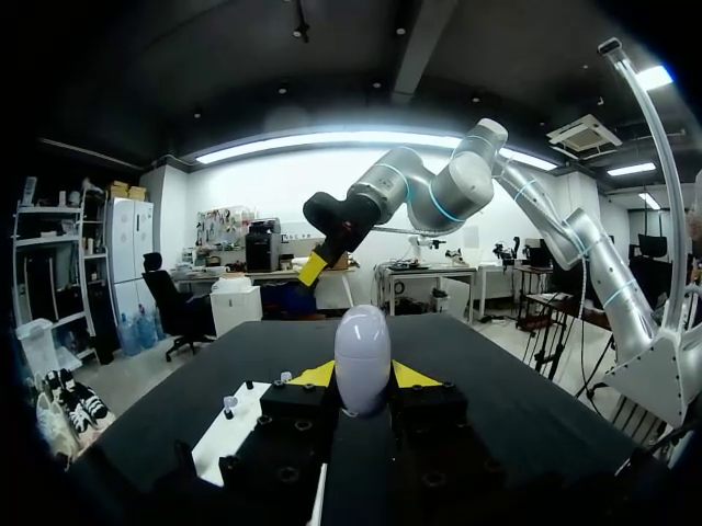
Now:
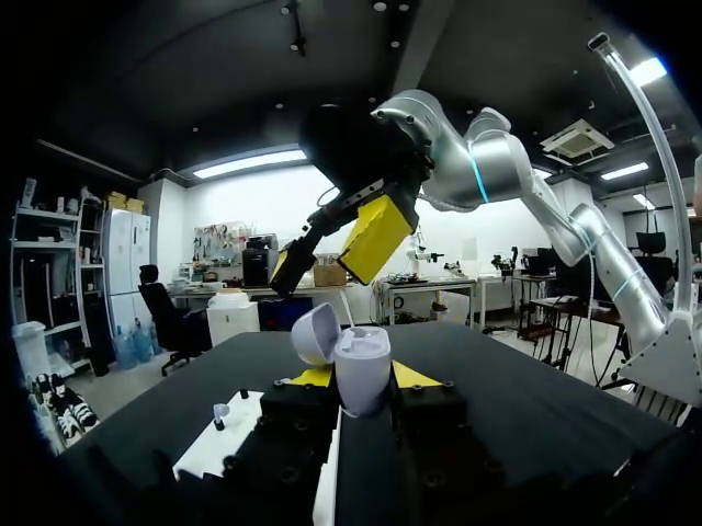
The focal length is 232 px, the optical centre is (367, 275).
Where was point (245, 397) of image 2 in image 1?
[250, 388]
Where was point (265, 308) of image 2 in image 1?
[268, 292]
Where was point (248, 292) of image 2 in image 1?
[251, 276]
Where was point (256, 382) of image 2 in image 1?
[260, 373]
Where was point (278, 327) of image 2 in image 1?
[280, 310]
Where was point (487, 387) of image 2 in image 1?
[469, 385]
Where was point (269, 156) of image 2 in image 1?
[272, 141]
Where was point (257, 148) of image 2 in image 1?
[260, 133]
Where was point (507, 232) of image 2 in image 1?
[509, 222]
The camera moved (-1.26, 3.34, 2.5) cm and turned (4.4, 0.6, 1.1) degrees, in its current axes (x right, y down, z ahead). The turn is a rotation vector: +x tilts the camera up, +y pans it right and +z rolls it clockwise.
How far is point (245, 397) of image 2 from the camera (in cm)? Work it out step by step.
In image 1: (250, 388)
Lens distortion: too large to triangulate
Depth ≈ 26.1 cm
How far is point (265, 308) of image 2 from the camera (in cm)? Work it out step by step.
In image 1: (268, 292)
Lens distortion: too large to triangulate
Depth ≈ 258.8 cm
